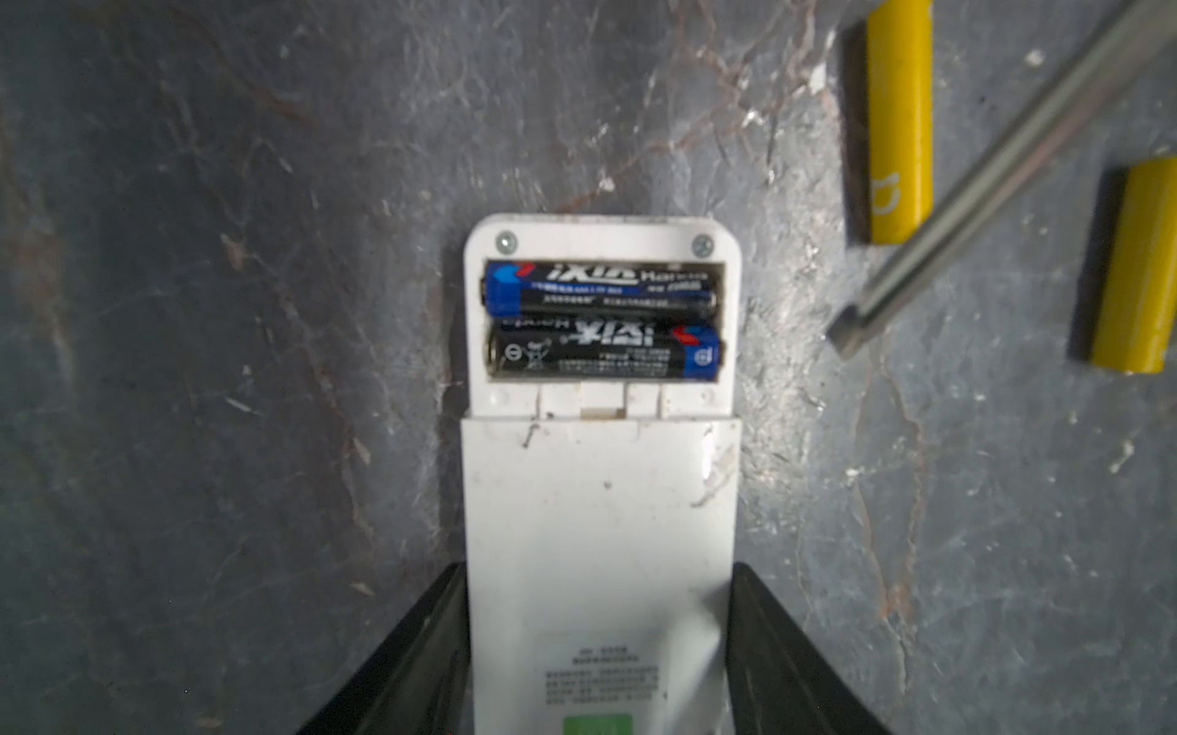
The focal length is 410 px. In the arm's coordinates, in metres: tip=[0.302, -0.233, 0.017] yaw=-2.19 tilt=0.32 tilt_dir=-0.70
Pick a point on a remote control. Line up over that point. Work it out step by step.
Remote control: at (599, 497)
Where the gripper would land: (592, 593)
Gap right in the image ≈ 0.001 m
Gap up in the image ≈ 0.026 m
Image right, in the arm's axes = (cos(yaw), sin(yaw)) = (cos(-2.19), sin(-2.19)) = (-0.580, -0.814)
Image up, in the arm's axes = (-sin(yaw), cos(yaw)) = (0.814, -0.580)
Move = gap right × image right + gap up × image up = 0.001 × (-0.580, -0.814) + 0.026 × (0.814, -0.580) = (0.021, -0.016) m
Target = tip + move = (0.302, -0.233) + (0.021, -0.016) = (0.323, -0.249) m
Distance to move = √(0.021² + (-0.016)²) = 0.026 m
Lined up already (within 0.02 m)? 0.026 ≥ 0.02, so no
